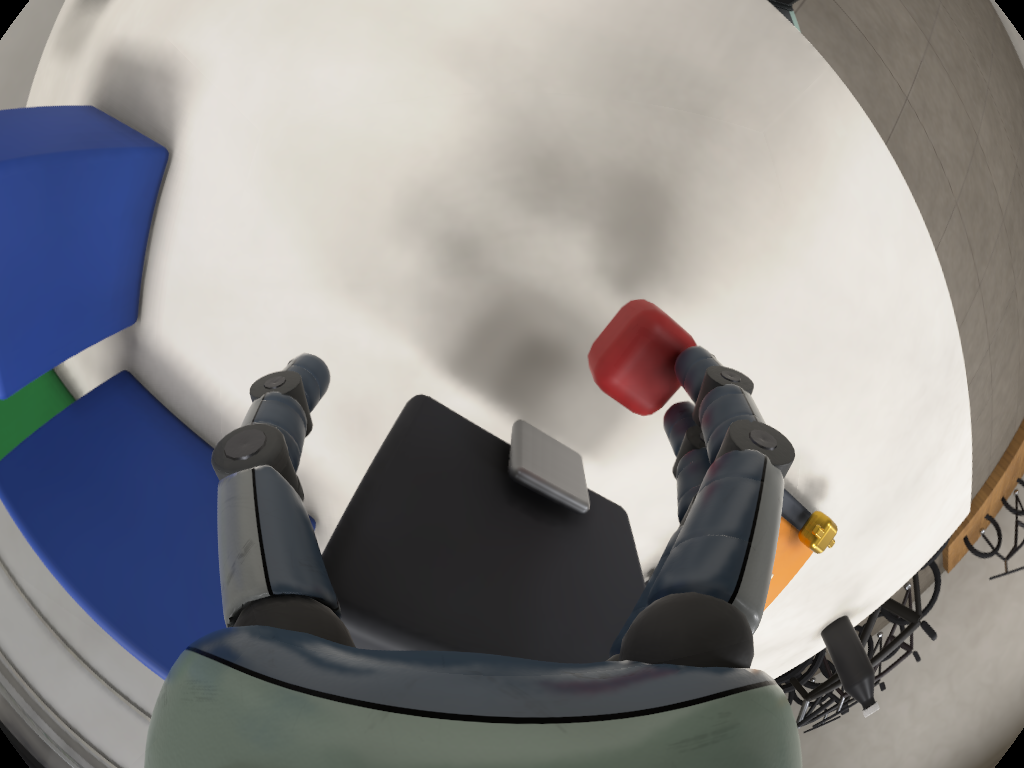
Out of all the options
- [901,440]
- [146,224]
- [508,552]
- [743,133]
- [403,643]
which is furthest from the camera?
[901,440]

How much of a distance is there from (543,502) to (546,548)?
0.087 ft

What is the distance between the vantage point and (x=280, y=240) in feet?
0.681

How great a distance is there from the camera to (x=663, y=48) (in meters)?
0.145

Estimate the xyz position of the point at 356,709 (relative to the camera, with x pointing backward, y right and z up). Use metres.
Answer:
(-0.022, -0.014, -0.029)

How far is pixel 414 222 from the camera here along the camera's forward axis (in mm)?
203

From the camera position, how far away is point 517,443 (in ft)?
0.530

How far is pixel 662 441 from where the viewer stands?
0.858ft

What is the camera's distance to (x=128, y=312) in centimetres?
21.2

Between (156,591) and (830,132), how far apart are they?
0.599 m

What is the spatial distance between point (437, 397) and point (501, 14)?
25.8 cm

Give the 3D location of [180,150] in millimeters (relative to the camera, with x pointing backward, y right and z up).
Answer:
(-170, -267, 188)

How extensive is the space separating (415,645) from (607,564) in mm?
99

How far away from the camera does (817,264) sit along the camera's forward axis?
0.637 ft

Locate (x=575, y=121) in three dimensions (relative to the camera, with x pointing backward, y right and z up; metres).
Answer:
(-0.173, 0.036, 0.149)

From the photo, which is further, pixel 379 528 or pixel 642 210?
pixel 642 210

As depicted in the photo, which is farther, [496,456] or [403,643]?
[496,456]

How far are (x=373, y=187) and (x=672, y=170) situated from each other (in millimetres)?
180

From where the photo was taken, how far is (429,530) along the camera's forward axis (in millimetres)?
112

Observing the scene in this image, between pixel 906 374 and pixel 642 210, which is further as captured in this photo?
pixel 906 374

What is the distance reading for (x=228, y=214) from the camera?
19.8cm

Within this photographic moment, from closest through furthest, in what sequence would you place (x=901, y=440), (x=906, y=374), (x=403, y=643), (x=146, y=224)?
(x=403, y=643) → (x=146, y=224) → (x=906, y=374) → (x=901, y=440)

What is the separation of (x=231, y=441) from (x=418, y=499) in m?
0.065
